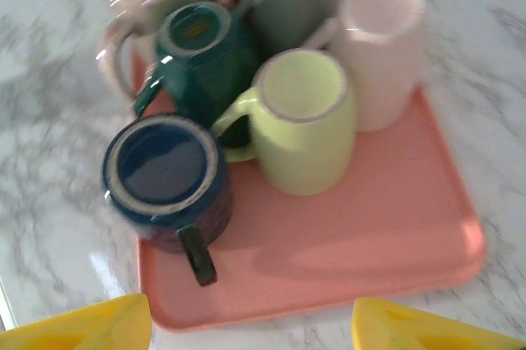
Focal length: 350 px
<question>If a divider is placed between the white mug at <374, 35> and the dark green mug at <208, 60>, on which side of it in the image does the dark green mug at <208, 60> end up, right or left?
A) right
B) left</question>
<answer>B)</answer>
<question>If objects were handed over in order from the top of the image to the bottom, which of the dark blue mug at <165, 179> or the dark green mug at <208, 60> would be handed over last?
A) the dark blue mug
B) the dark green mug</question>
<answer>A)</answer>
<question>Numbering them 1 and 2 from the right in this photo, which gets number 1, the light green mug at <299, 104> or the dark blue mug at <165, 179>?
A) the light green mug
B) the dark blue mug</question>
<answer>A)</answer>
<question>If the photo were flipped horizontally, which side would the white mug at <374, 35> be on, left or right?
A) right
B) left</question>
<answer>B)</answer>
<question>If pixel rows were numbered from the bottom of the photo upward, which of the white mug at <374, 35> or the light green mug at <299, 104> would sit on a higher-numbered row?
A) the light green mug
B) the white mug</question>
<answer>B)</answer>
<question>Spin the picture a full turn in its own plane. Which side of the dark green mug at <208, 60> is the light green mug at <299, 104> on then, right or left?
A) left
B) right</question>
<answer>B)</answer>
